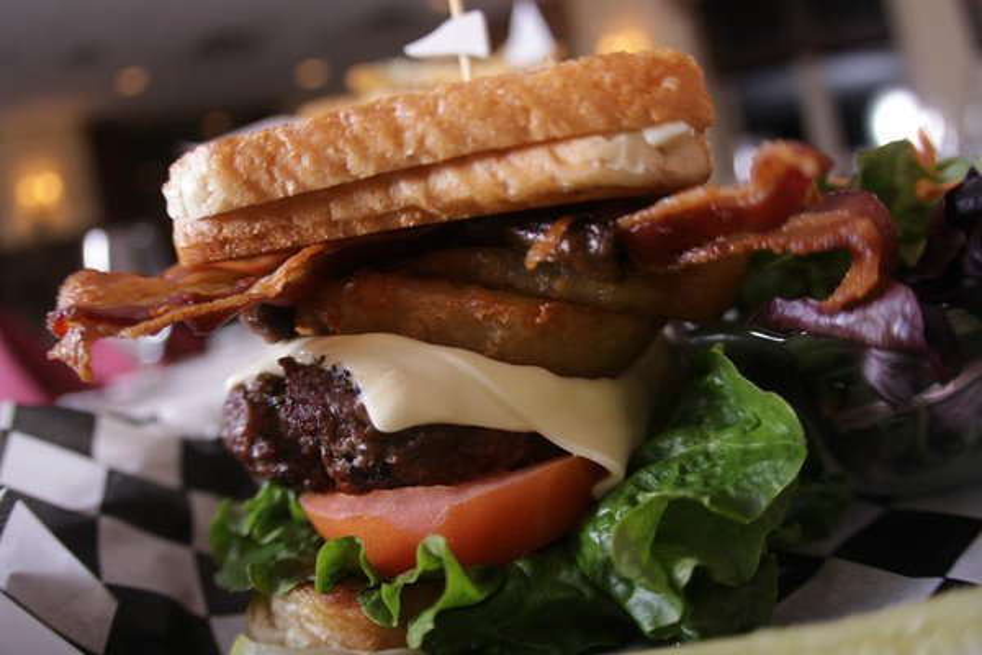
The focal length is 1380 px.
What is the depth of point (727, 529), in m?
0.273
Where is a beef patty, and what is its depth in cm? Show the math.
Position in the image: (346, 439)
Opposite edges: (225, 416), (562, 452)
Apparent span = sqrt((562 - 225)**2 + (452 - 416)**2) = 339 px
True span ~ 7.2 cm
Distance = focal length * true span / apparent span = 1380 * 7.2 / 339 = 29.3 cm
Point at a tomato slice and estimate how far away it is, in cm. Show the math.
Position in the image: (460, 514)
Opposite edges: (319, 531), (591, 498)
Apparent span = sqrt((591 - 319)**2 + (531 - 498)**2) = 274 px
True span ~ 5.6 cm
Distance = focal length * true span / apparent span = 1380 * 5.6 / 274 = 28.2 cm
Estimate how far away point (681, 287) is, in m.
0.307
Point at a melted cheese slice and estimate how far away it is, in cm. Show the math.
Position in the image: (488, 393)
Opposite edges: (236, 374), (648, 420)
Apparent span = sqrt((648 - 236)**2 + (420 - 374)**2) = 415 px
True span ~ 8.6 cm
Distance = focal length * true span / apparent span = 1380 * 8.6 / 415 = 28.6 cm
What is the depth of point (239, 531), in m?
0.351
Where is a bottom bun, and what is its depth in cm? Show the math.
Position in the image: (323, 621)
Opposite edges: (247, 616), (405, 626)
Apparent span = sqrt((405 - 247)**2 + (626 - 616)**2) = 158 px
True span ~ 3.3 cm
Distance = focal length * true span / apparent span = 1380 * 3.3 / 158 = 28.8 cm
